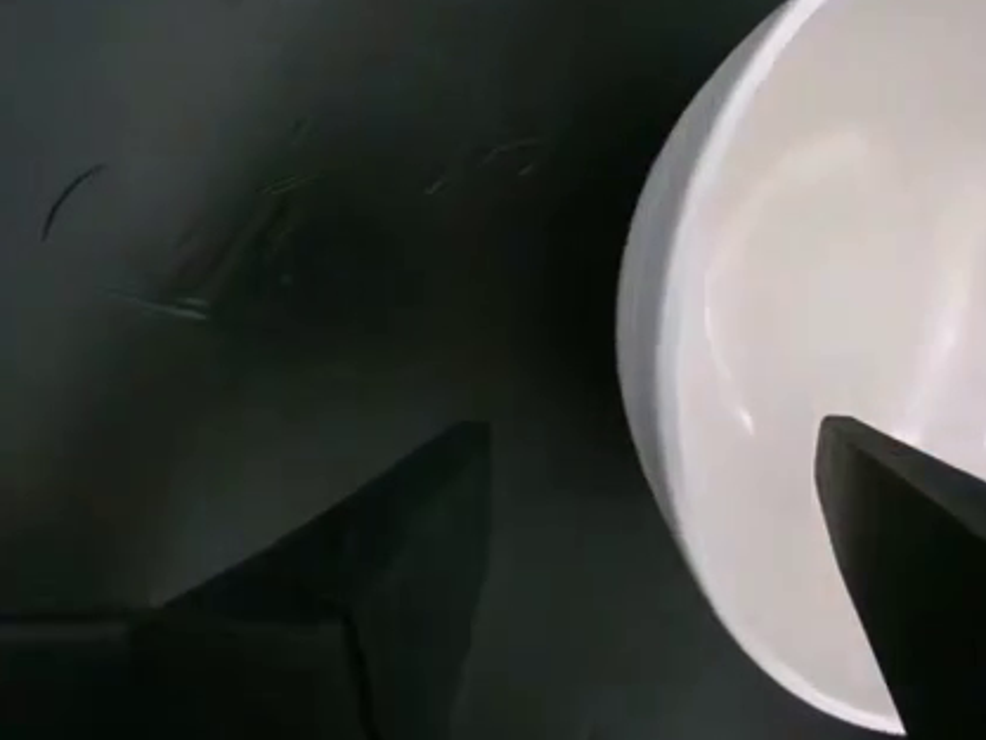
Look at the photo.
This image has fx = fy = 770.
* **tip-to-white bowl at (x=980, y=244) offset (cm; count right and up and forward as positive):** [8.5, 1.0, 8.6]
